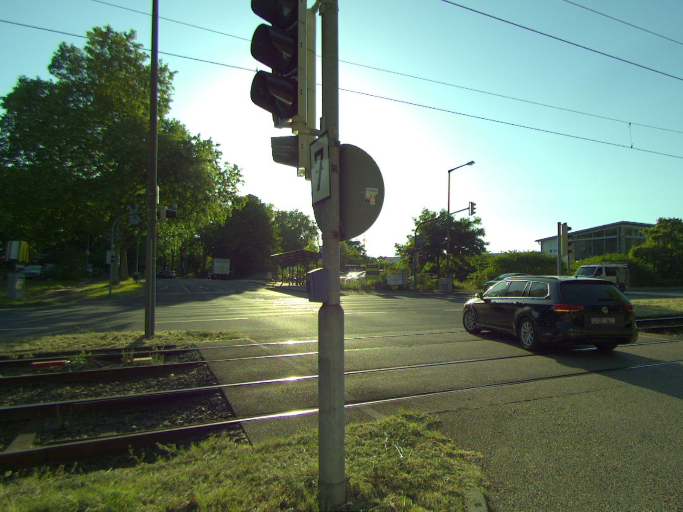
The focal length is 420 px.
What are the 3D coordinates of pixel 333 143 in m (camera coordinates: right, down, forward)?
(-0.05, -0.68, 2.63)

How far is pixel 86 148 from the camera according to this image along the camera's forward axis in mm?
32646

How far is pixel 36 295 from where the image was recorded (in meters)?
25.7

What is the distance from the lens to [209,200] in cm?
4070

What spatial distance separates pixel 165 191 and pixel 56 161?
8.87 metres

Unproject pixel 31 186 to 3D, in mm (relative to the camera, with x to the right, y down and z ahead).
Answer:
(-24112, -5215, 33129)

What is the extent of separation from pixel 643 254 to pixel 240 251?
60.9 m

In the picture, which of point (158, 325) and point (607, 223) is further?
point (607, 223)

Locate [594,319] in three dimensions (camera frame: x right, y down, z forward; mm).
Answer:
(4316, 1039, 7083)

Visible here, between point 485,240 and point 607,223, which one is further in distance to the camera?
point 607,223

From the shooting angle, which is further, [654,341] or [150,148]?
[150,148]

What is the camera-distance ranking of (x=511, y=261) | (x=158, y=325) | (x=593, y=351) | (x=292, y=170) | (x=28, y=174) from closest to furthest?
(x=292, y=170)
(x=593, y=351)
(x=158, y=325)
(x=28, y=174)
(x=511, y=261)

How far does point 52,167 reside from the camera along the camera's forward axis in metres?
31.2

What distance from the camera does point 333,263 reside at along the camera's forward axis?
2.57m

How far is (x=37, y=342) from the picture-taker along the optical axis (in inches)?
338

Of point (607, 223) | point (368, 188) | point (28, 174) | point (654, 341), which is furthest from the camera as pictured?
point (607, 223)

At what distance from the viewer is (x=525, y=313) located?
27.4ft

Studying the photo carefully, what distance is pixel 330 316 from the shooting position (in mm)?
14317

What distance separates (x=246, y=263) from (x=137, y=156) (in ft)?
144

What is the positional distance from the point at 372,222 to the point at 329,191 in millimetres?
346

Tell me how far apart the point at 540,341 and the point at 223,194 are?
1431 inches

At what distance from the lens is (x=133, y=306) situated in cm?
1945

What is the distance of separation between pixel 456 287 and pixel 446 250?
6.27 meters
